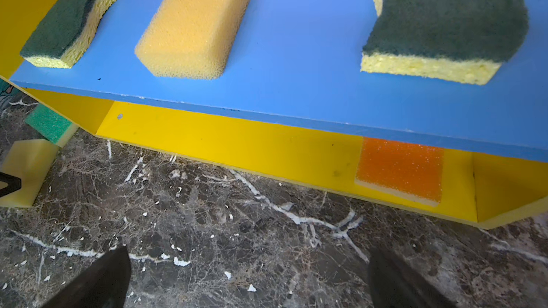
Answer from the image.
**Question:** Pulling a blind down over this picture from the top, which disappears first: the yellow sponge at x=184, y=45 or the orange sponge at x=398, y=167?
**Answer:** the yellow sponge

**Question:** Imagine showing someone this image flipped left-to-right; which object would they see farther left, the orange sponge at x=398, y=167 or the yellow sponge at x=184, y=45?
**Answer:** the orange sponge

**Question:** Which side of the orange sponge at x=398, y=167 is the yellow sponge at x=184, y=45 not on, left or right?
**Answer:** right

